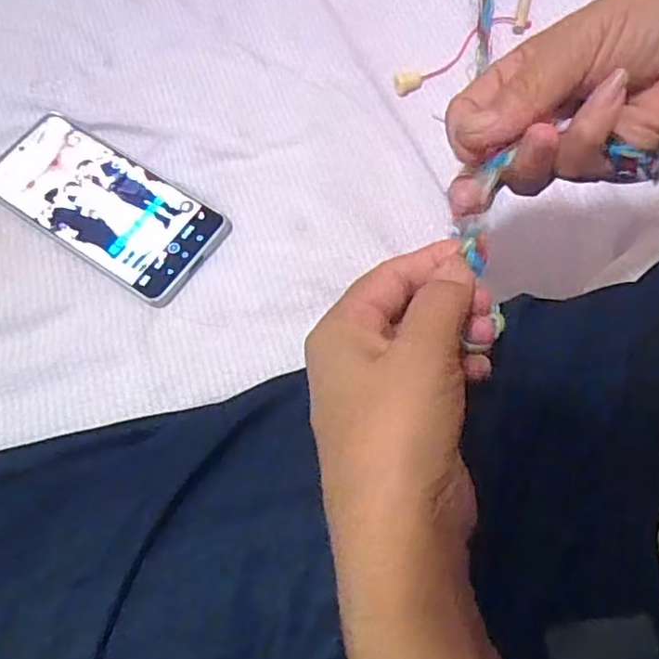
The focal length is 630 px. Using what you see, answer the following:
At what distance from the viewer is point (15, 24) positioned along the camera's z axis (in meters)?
0.489

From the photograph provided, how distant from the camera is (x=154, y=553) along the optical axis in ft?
0.886

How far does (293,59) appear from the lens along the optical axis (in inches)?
18.60

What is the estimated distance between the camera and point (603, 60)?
232mm

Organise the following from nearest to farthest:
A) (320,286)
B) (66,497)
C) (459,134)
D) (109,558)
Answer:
(459,134) → (109,558) → (66,497) → (320,286)

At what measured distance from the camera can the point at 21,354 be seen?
38.3cm

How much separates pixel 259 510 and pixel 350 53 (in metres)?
0.352

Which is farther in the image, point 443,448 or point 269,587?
point 269,587

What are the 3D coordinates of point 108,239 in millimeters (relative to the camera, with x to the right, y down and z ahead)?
(-144, -59, 412)

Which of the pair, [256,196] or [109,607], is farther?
[256,196]

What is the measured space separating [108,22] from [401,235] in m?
0.292

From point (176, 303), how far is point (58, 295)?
7.4 centimetres

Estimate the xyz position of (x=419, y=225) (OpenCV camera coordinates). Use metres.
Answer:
(0.060, -0.069, 0.414)

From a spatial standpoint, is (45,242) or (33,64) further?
(33,64)

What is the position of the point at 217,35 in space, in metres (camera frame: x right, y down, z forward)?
(-0.085, -0.225, 0.478)

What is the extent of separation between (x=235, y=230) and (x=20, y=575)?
0.235 meters

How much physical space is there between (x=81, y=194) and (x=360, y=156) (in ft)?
0.628

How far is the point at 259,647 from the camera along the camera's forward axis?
0.252m

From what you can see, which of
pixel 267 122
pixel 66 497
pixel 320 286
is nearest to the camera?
pixel 66 497

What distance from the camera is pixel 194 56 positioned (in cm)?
47.3

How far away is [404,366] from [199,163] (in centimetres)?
28.8

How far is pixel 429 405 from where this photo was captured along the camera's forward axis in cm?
19.7

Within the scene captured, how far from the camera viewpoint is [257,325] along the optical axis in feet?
1.286
